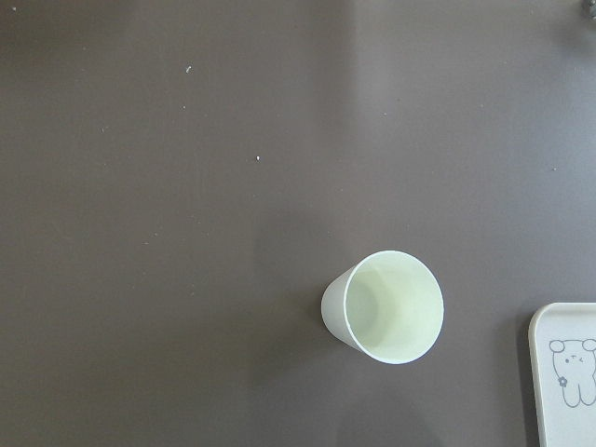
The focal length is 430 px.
Q1. Give an estimate of the distance between the point at (290, 174) and the point at (423, 223). [millimetres]
A1. approx. 136 mm

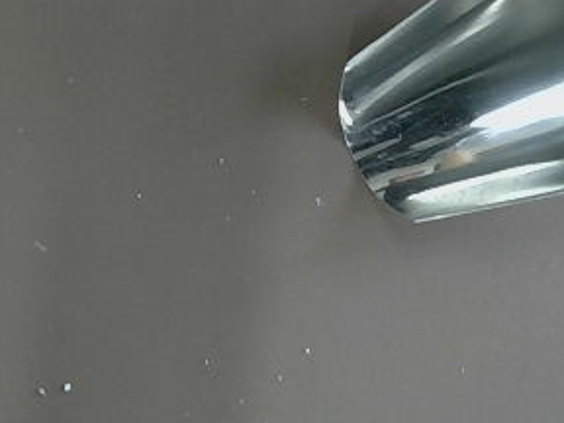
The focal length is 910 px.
Q2. Give an estimate of the distance between the point at (349, 79) and the point at (281, 106). [millimetres]
A2. approx. 34 mm

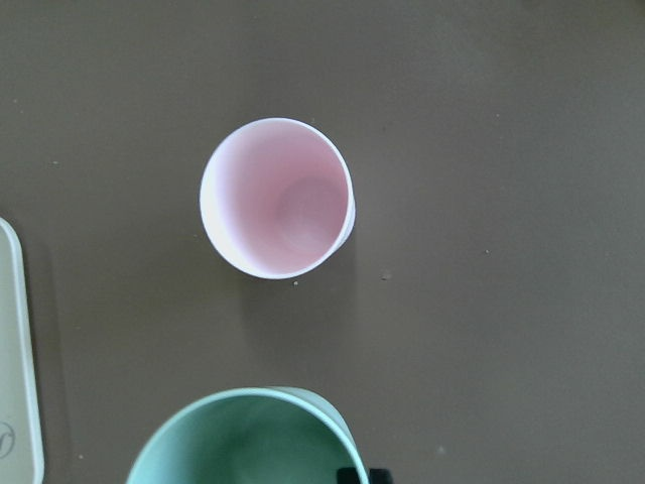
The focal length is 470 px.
Q3. Give an estimate of the distance between the point at (622, 105) and the point at (26, 53). [millimetres]
A3. approx. 413 mm

